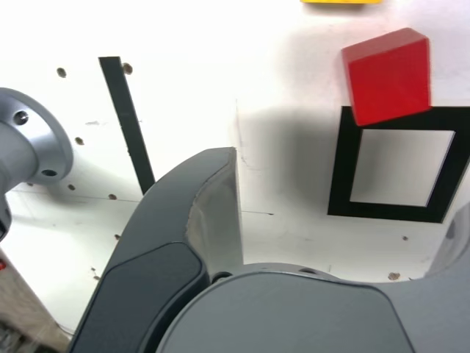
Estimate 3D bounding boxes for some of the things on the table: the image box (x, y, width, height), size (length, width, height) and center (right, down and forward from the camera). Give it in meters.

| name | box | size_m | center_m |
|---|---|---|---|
| red cube | [342, 28, 89, 98] | [0.042, 0.040, 0.041] | [0.090, -0.063, 0.177] |

